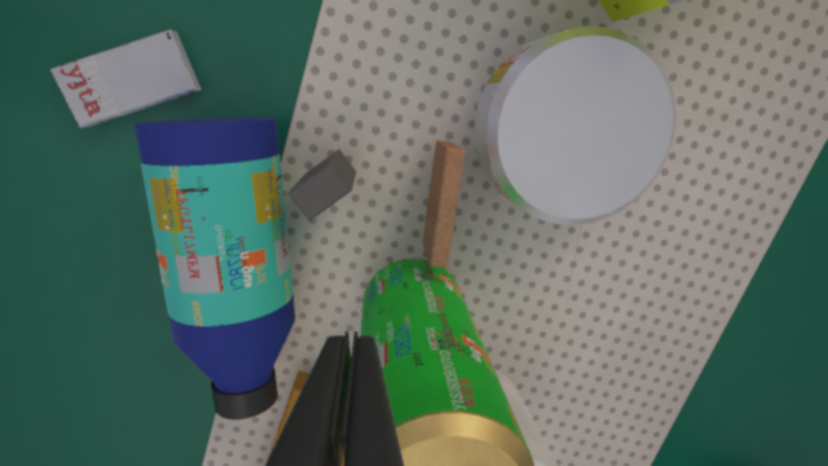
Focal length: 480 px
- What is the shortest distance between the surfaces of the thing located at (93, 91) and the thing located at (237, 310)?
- ~0.01 m
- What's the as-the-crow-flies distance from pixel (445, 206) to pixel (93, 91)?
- ~0.16 m
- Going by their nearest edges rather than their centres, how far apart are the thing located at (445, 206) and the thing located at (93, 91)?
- ~0.11 m
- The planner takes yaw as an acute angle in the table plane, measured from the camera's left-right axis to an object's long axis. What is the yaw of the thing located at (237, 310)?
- ~89 deg
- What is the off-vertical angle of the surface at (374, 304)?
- ~0 deg
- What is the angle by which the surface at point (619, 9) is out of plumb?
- ~0 deg
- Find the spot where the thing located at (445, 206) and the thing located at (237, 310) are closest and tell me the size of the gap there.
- ~0.06 m
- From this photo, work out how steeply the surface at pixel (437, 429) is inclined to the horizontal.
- ~45 deg
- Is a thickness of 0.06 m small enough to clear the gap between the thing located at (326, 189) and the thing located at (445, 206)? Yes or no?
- No
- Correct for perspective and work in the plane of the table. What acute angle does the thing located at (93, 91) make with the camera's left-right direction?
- ~17 deg
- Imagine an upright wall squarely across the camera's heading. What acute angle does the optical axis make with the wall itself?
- ~17 deg
